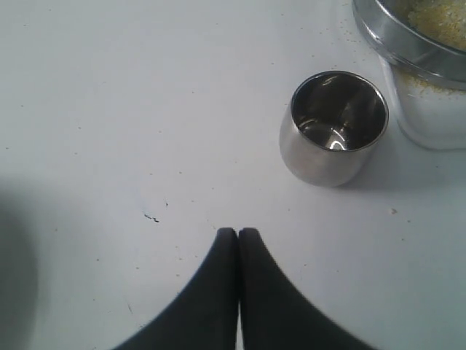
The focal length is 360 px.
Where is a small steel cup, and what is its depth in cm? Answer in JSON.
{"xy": [336, 122], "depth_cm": 30.7}
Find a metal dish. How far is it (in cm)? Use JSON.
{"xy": [439, 63], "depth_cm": 31.2}
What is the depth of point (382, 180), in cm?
31.1
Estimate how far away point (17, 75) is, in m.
0.366
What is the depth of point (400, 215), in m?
0.297
